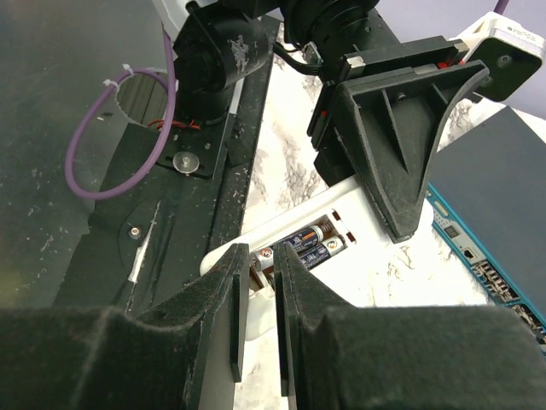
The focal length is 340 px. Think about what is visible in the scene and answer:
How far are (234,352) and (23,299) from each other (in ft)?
0.931

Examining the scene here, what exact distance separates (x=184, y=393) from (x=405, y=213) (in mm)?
144

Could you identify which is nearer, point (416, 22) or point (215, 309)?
point (215, 309)

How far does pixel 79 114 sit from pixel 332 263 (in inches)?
14.21

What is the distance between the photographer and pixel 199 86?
1.131 feet

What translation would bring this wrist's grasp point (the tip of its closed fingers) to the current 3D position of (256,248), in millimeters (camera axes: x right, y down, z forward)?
(-4, 2, 21)

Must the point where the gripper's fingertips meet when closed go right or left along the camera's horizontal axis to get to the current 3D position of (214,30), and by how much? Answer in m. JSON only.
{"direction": "left", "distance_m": 0.049}

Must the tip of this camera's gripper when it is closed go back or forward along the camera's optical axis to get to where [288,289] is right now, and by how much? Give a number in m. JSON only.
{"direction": "back", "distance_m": 0.059}

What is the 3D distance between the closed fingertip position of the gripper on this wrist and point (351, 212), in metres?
0.060

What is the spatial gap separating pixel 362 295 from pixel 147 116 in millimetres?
338

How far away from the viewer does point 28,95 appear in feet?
1.243

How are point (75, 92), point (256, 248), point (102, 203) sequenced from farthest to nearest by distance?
point (75, 92) → point (102, 203) → point (256, 248)

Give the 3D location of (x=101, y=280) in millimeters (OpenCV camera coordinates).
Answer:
(-165, 70, 317)

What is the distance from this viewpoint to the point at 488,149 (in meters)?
0.511

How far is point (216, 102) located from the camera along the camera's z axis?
0.395 m

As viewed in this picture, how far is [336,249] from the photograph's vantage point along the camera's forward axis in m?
0.174

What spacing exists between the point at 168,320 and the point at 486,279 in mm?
476

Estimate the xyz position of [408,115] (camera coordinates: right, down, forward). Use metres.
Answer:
(0.077, -0.053, 0.193)

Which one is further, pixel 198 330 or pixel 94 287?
pixel 94 287

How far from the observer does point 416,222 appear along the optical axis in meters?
0.172

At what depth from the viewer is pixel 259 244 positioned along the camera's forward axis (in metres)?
0.171

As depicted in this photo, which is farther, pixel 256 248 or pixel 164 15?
pixel 164 15

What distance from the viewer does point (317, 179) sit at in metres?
0.446

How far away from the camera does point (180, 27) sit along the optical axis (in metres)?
0.318

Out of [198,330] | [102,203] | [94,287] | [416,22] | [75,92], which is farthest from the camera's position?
[416,22]

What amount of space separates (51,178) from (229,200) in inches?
7.43

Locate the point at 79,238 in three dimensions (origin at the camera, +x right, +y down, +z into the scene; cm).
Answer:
(-19.3, 3.2, 32.8)
